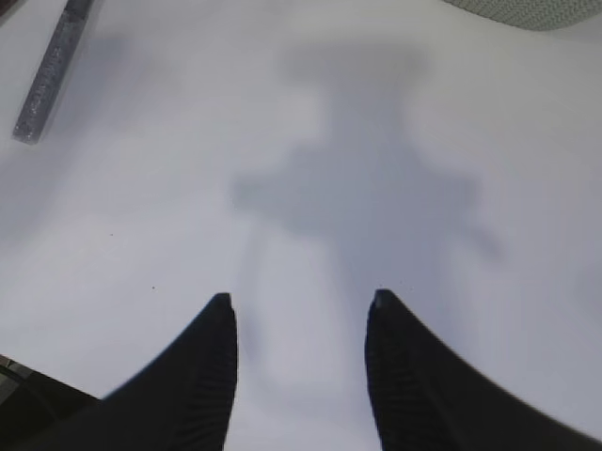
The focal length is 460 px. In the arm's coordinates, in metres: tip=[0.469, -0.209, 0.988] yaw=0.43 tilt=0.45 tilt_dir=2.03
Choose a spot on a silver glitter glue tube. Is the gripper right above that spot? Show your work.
Silver glitter glue tube: pixel (59, 54)
Spot straight below the gripper: (297, 250)
Error right in the image ≈ -0.172 m
Error up in the image ≈ 0.143 m
Image right, in the arm's axes = (cos(yaw), sin(yaw)) = (cos(0.43), sin(0.43)) = (0.909, 0.417)
Image up, in the arm's axes = (-sin(yaw), cos(yaw)) = (-0.417, 0.909)
Move = error right × image right + error up × image up = -0.172 × (0.909, 0.417) + 0.143 × (-0.417, 0.909) = (-0.216, 0.058) m
Target = tip + move = (0.469, -0.209) + (-0.216, 0.058) = (0.253, -0.151) m
Distance to move = √((-0.216)² + 0.058²) = 0.224 m
Lined up (within 0.02 m)? 0.224 ≥ 0.02, so no
